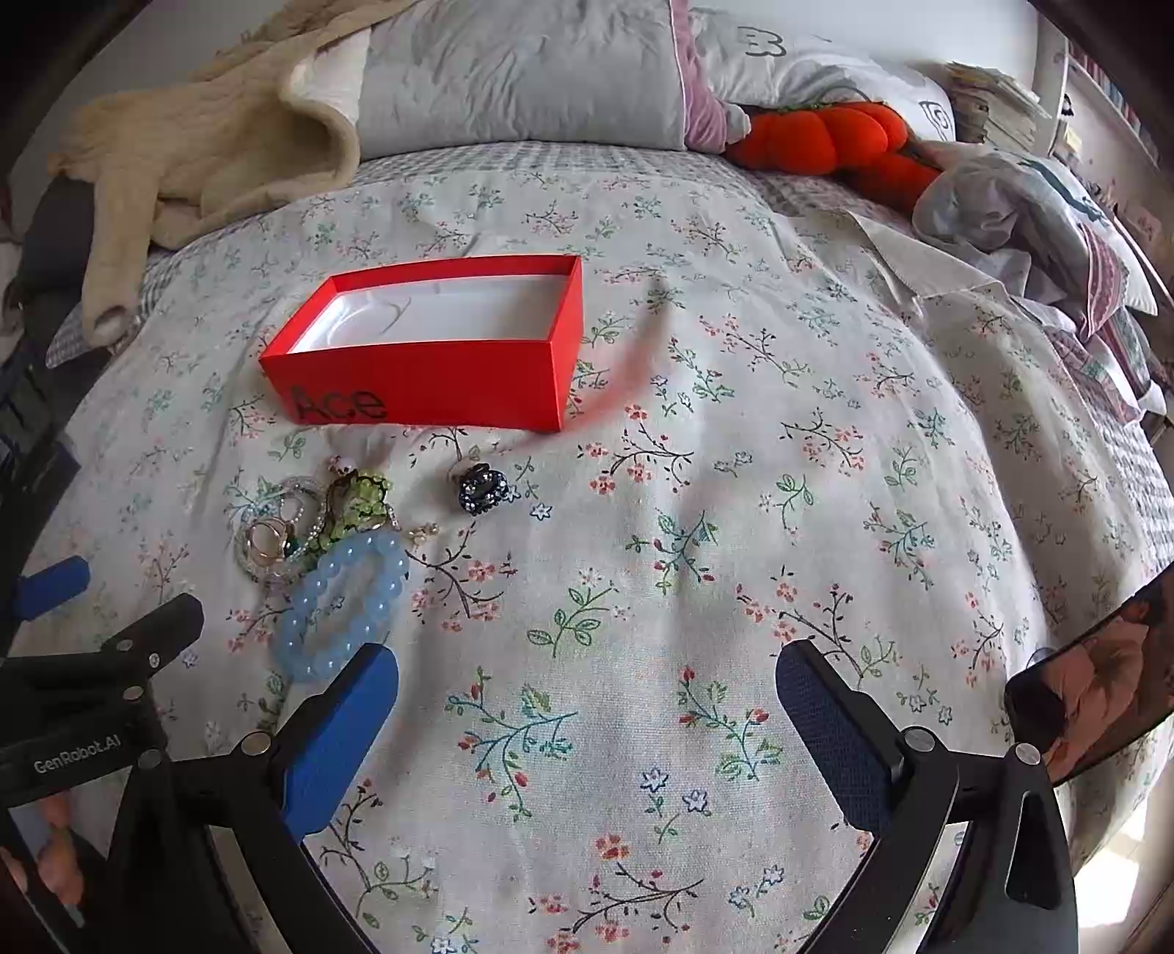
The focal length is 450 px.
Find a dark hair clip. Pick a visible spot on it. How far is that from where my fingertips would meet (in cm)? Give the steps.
Where the fingertips would meet: at (592, 641), depth ≈ 12.9 cm
Dark hair clip: at (483, 490), depth ≈ 20.1 cm
Ahead = object depth − fingertip depth = 20.1 − 12.9 = 7.2 cm
Right of the fingertips ≈ -4.9 cm
Down from the fingertips ≈ -4.8 cm
Straight-line distance = √(ahead² + right² + down²) = √(7.2² + (-4.9)² + (-4.8)²) = 9.9 cm
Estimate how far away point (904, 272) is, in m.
0.350
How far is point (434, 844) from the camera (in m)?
0.124
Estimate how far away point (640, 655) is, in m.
0.171
